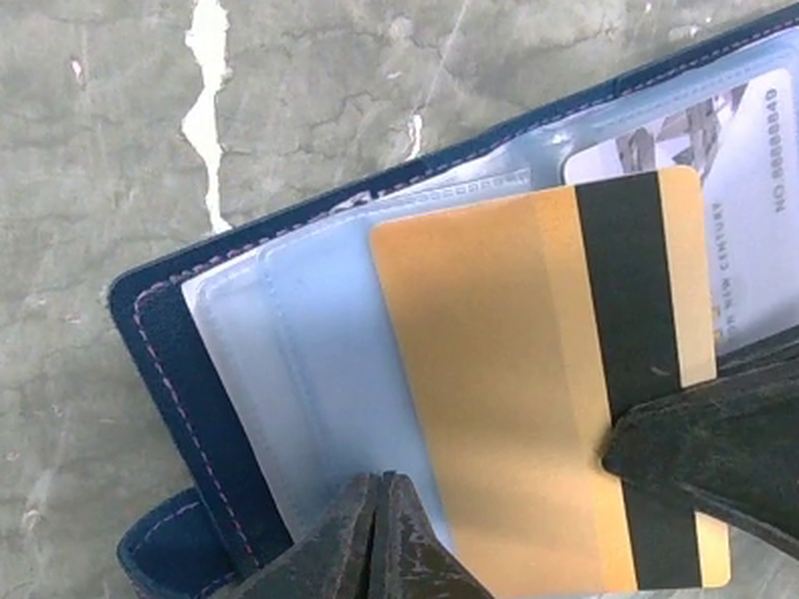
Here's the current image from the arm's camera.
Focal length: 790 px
Are you pointing at the tan-gold credit card at x=549, y=311 closely enough that the miss is under 2 cm? True or false? false
Are you pointing at the white credit card at x=743, y=136 closely enough that the miss is under 4 cm? True or false? false
how far forward along the gripper's pointing direction is the white credit card at x=743, y=136 relative to the finger tips
Reply in plain English. Around 5.5 cm to go.
Does the card holder at x=233, y=519 appear on the right-hand side relative to the gripper? True or false? false
